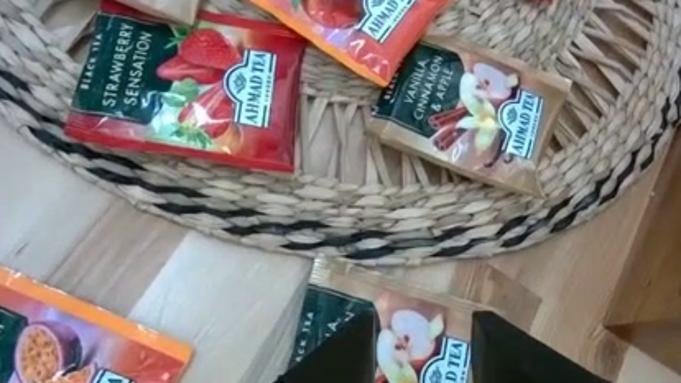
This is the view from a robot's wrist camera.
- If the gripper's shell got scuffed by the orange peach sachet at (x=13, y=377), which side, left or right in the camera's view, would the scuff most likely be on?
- left
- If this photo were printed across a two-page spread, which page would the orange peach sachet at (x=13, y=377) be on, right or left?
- left
